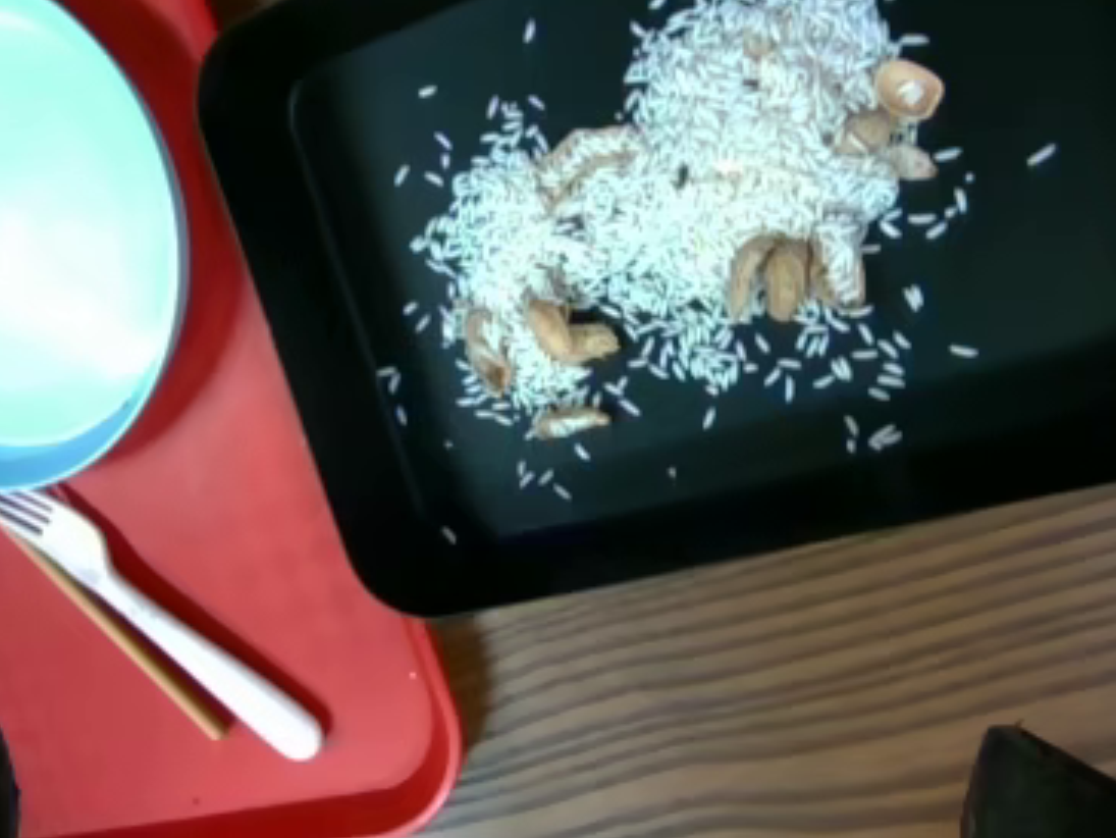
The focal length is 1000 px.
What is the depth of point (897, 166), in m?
0.271
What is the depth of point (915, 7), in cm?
26.4
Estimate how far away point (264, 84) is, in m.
0.307
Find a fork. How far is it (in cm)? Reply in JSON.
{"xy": [25, 512], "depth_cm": 38.4}
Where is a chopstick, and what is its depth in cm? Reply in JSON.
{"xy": [148, 665], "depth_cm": 38.1}
